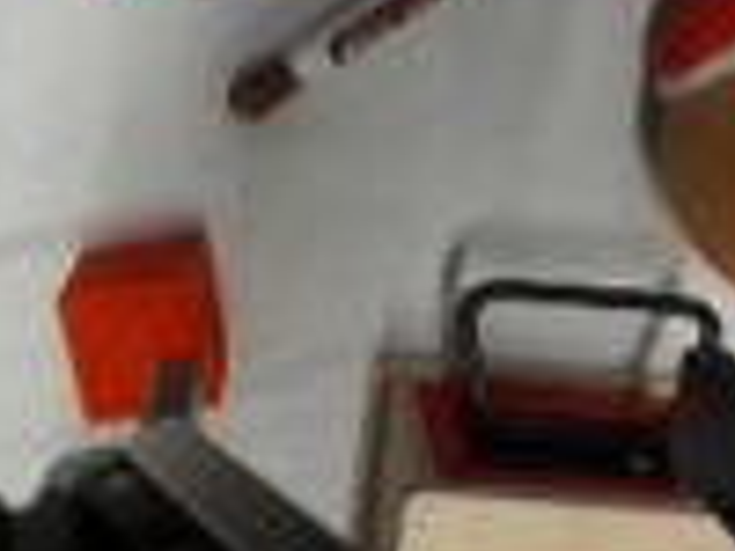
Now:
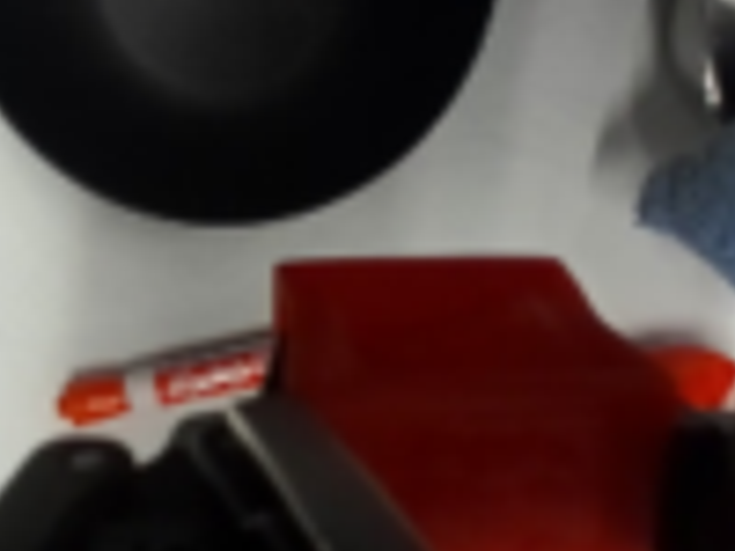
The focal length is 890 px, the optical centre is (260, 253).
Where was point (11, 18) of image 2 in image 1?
out of view
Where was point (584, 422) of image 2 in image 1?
moved
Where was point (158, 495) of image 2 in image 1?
on the gripper
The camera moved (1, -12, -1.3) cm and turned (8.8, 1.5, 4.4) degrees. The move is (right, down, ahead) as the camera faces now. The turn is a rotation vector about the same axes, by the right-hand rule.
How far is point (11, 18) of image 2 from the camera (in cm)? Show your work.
Match in image 1: out of view, so can't triangulate
Estimated depth ≈ 30.2 cm
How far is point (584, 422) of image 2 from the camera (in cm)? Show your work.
Match in image 1: it moved, so can't triangulate
Estimated depth ≈ 12.2 cm
